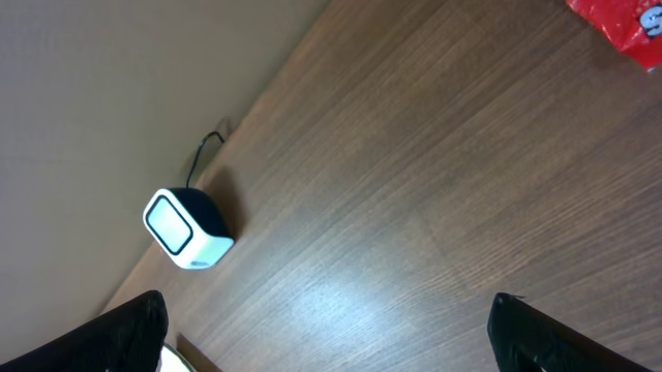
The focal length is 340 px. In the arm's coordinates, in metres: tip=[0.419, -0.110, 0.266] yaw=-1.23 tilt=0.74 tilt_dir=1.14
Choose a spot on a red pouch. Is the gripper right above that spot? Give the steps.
Red pouch: at (626, 19)
Spot straight below the gripper: (485, 237)
Error right in the image ≈ 0.107 m
Error up in the image ≈ 0.174 m
Image right, in the arm's axes = (cos(yaw), sin(yaw)) = (cos(-1.23), sin(-1.23)) = (0.334, -0.942)
Image up, in the arm's axes = (-sin(yaw), cos(yaw)) = (0.942, 0.334)
Move = error right × image right + error up × image up = 0.107 × (0.334, -0.942) + 0.174 × (0.942, 0.334) = (0.200, -0.043) m
Goal = tip + move = (0.419, -0.110) + (0.200, -0.043) = (0.619, -0.153) m
Length of the move = √(0.200² + (-0.043)²) = 0.205 m
Lined up (within 0.02 m)? 0.205 ≥ 0.02, so no
